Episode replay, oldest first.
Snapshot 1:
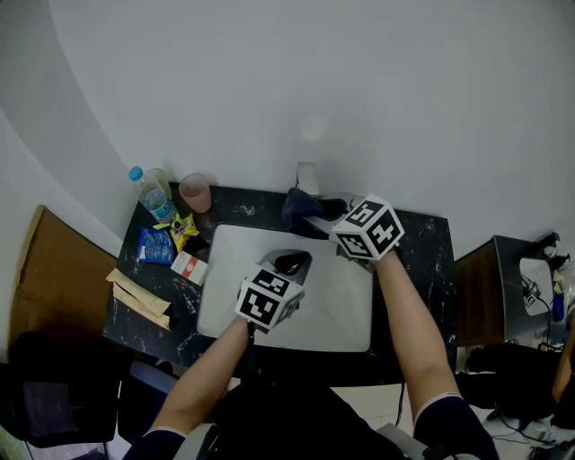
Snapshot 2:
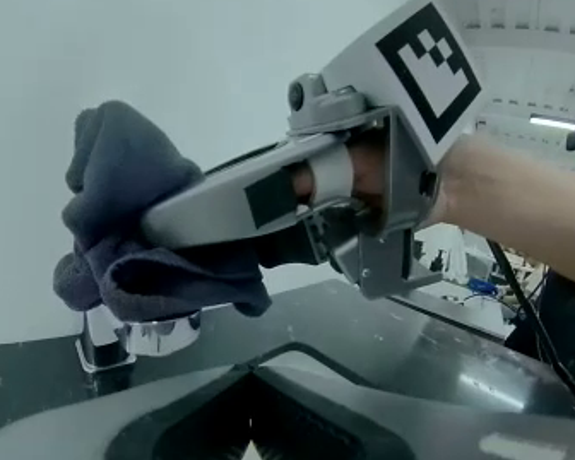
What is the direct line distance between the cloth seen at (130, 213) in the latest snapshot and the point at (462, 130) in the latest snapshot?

6.2 inches or so.

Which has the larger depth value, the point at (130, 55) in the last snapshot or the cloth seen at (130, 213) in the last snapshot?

That's the point at (130, 55) in the last snapshot.

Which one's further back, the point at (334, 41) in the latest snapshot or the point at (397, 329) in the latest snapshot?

My answer is the point at (334, 41) in the latest snapshot.

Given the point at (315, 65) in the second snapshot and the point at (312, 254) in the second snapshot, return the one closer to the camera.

The point at (312, 254) in the second snapshot, I think.

